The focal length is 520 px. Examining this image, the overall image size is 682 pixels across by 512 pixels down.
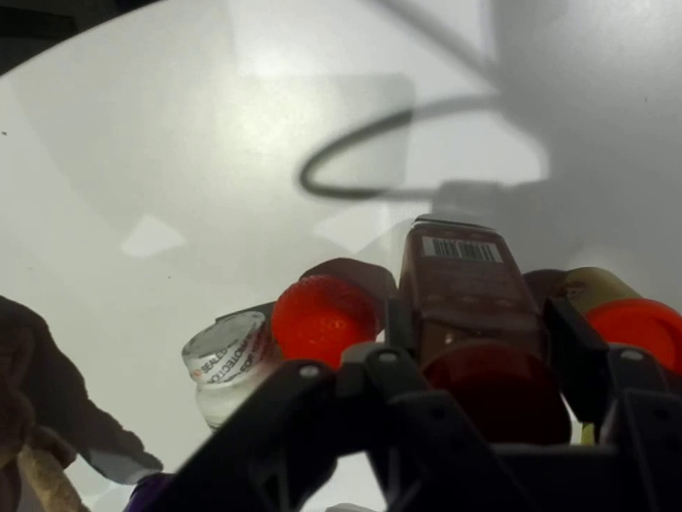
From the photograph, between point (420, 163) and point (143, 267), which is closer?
point (420, 163)

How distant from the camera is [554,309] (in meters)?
0.150

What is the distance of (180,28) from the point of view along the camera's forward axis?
219mm

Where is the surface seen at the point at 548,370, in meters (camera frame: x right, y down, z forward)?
(0.056, 0.031, 0.136)

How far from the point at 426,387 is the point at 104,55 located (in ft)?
0.656

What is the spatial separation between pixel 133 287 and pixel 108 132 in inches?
2.93

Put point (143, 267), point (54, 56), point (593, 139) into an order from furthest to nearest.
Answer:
point (143, 267), point (54, 56), point (593, 139)

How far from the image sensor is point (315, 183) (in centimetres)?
23.3

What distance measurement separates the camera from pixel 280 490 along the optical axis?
97 mm

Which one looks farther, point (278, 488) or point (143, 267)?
point (143, 267)

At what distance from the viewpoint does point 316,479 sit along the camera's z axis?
0.390 ft

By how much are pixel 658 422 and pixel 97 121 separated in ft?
0.781

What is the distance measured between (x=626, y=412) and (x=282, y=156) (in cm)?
17.5

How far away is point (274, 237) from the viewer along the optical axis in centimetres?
24.5

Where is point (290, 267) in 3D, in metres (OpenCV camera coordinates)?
(-0.023, 0.005, 0.248)

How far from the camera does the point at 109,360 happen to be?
0.283 metres

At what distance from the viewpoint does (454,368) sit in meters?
0.133

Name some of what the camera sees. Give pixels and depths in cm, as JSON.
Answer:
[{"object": "dark red bottle", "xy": [460, 277], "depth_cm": 17.0}]
